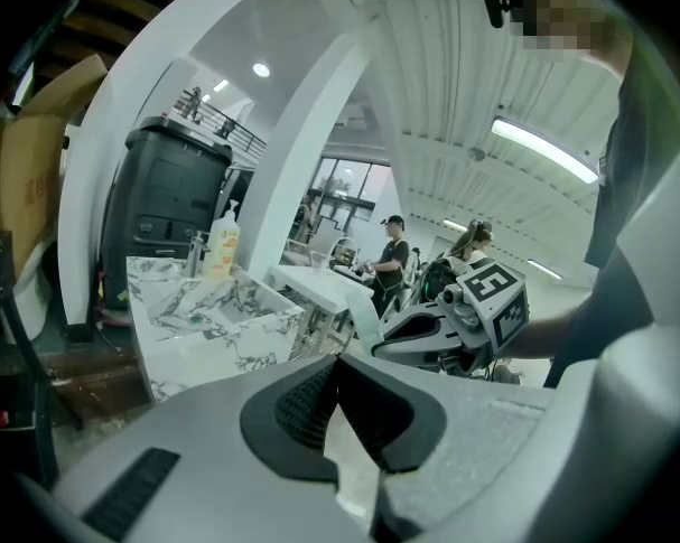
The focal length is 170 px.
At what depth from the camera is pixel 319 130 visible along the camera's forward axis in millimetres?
787

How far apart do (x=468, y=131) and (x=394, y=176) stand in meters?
1.69

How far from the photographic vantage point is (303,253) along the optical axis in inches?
73.93

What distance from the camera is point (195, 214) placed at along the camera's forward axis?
700 millimetres

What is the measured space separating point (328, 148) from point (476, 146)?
17.352ft

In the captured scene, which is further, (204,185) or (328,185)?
(328,185)

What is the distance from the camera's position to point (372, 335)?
0.20 m

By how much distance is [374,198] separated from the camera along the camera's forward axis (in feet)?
17.64

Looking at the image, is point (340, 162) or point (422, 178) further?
point (340, 162)

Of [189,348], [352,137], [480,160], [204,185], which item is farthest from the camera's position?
[352,137]

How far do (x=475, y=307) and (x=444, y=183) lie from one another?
142.23 inches

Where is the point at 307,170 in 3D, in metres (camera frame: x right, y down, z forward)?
(-0.185, -0.575, 0.867)

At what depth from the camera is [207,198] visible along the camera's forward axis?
2.408ft

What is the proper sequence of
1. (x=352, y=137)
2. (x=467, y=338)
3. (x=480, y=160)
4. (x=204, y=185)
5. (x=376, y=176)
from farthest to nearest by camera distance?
1. (x=376, y=176)
2. (x=352, y=137)
3. (x=480, y=160)
4. (x=204, y=185)
5. (x=467, y=338)

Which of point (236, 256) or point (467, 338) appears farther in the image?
point (236, 256)

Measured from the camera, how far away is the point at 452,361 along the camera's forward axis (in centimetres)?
17.9

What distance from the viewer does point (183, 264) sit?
490mm

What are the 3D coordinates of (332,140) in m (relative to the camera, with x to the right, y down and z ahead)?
(-0.259, -4.402, 4.806)

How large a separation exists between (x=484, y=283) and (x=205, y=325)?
0.74 m

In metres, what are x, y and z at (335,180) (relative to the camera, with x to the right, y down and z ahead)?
(-0.167, -3.431, 5.907)

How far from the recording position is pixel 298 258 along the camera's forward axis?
175.1 cm

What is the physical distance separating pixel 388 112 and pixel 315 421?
7.990 feet

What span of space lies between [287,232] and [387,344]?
90.0 cm
